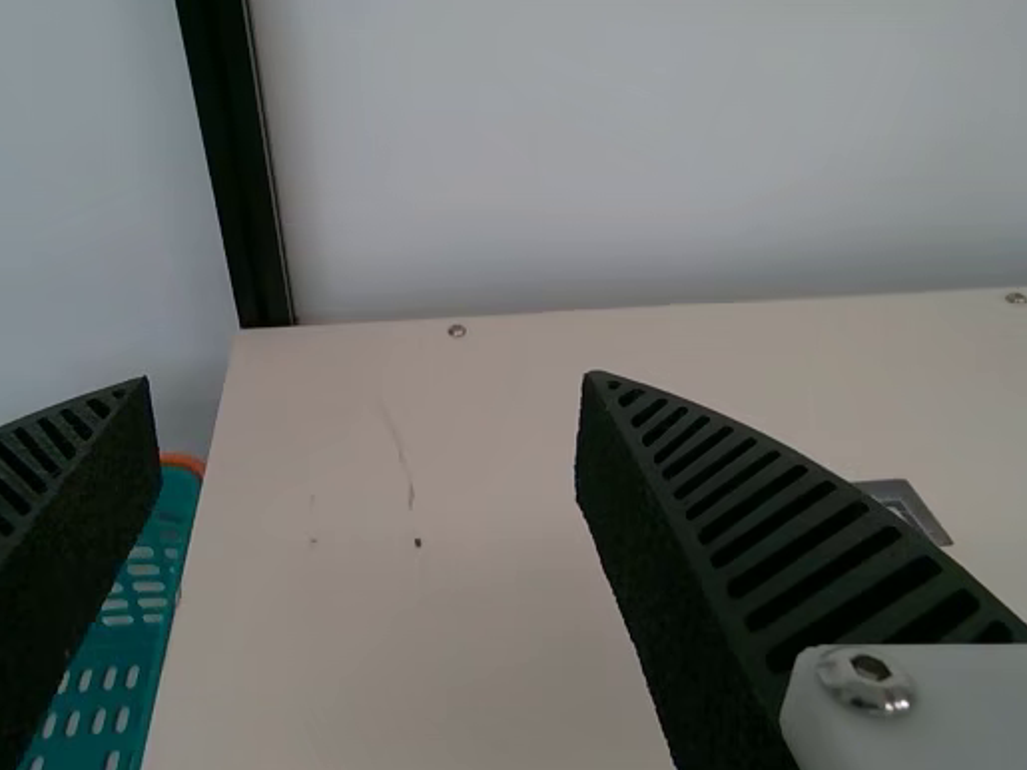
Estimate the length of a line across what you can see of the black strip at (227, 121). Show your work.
True span ≈ 3.9 cm
Edge pixels: (202, 126), (261, 116)
Span in pixels = √((261 − 202)² + (126 − 116)²) = 60 px
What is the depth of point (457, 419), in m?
0.512
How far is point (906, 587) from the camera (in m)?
0.081
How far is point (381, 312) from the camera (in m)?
0.653
